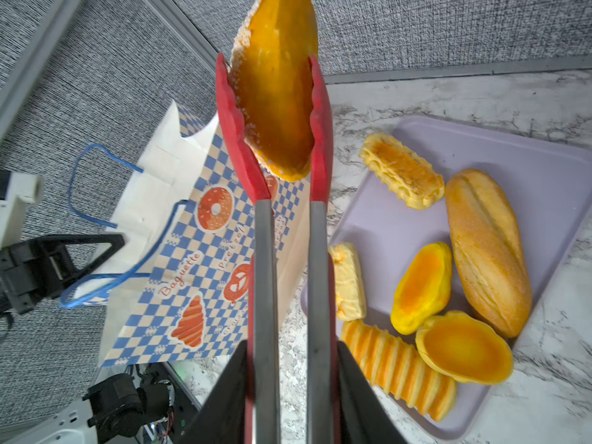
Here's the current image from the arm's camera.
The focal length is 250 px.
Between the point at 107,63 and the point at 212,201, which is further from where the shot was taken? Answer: point at 107,63
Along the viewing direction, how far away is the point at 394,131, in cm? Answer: 45.6
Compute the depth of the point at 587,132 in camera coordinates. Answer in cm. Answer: 32.3
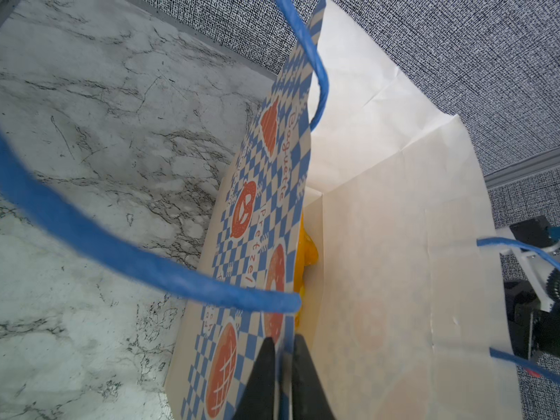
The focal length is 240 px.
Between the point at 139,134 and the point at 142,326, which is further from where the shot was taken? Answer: point at 139,134
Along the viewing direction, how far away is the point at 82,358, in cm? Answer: 24.7
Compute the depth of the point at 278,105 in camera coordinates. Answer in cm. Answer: 15.6
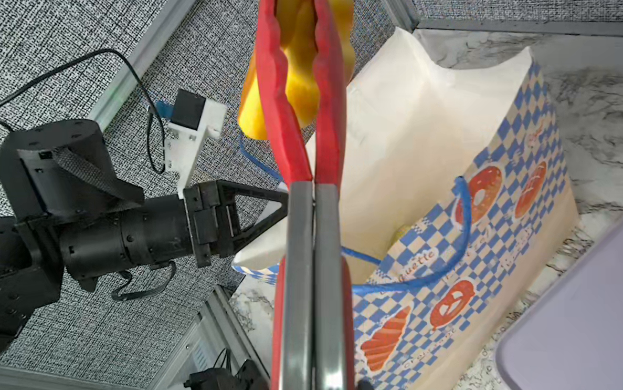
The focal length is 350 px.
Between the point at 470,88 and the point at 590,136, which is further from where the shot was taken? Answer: point at 590,136
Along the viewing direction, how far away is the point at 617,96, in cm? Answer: 46.1
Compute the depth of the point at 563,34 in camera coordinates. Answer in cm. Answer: 56.3
